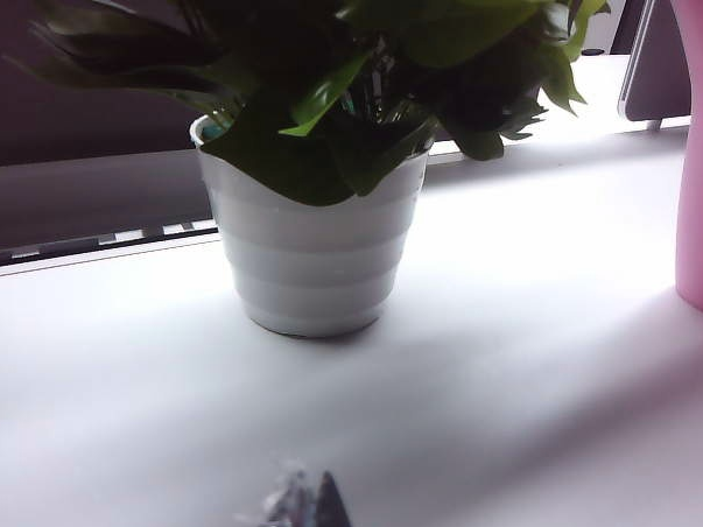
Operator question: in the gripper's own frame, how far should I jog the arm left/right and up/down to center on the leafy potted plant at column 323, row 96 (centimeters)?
left: 0.7 centimeters and up: 4.3 centimeters
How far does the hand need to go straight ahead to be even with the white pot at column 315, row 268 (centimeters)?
23.5 centimeters
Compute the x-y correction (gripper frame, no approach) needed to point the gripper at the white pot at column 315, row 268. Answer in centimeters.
left: 2.4 centimeters and down: 7.8 centimeters
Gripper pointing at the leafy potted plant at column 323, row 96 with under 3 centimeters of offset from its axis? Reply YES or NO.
NO
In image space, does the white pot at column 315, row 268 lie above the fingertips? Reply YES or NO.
YES
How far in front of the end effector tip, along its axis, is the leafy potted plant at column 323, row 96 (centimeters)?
14.5 centimeters
